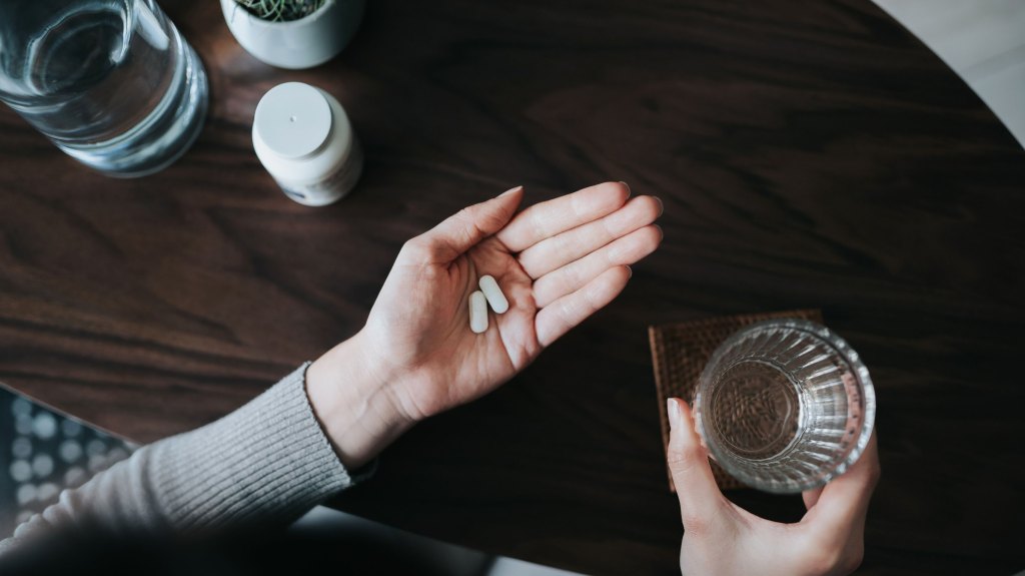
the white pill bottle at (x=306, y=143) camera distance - 49.1 cm
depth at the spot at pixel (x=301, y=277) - 53.4 cm
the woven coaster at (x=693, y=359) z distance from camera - 52.8 cm
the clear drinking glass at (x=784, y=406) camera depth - 53.0 cm
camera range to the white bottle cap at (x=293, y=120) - 49.2 cm
